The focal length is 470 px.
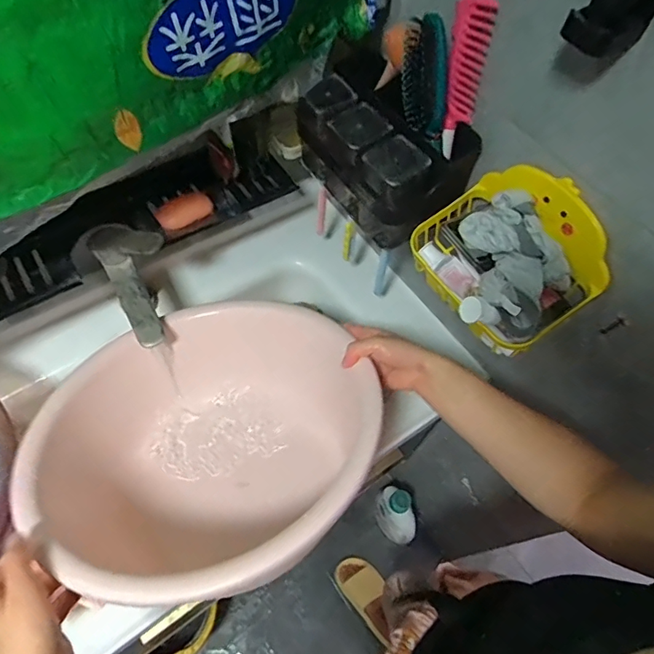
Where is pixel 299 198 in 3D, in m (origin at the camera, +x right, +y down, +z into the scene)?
(-0.051, -0.239, 0.876)

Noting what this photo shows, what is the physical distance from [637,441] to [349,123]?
1.704 feet

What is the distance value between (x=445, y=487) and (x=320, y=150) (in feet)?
3.069

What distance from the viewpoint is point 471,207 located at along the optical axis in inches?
23.72

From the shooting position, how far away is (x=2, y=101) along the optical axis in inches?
14.54

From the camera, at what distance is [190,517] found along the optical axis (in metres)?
0.576

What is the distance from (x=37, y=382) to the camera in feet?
2.339

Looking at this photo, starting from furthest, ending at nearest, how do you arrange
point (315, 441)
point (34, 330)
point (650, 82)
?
1. point (34, 330)
2. point (315, 441)
3. point (650, 82)

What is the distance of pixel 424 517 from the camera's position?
4.165 ft

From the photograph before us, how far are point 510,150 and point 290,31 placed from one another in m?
0.270

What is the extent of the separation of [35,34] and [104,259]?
0.332 meters

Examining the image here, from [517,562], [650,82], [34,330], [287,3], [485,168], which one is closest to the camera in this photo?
[650,82]

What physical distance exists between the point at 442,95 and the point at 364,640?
1.289 m

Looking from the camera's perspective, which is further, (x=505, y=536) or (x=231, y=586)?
(x=505, y=536)

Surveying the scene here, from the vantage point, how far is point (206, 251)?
2.737 feet

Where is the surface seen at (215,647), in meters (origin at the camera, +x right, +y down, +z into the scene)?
(-0.284, 0.817, 1.195)

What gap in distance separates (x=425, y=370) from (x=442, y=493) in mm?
808

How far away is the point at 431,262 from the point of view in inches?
22.76

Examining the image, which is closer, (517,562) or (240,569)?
(240,569)

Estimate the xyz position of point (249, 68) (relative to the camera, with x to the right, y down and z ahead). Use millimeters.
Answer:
(-80, -267, 485)

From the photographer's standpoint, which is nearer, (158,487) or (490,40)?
(490,40)

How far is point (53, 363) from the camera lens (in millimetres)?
721

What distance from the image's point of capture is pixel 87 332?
73.1 cm
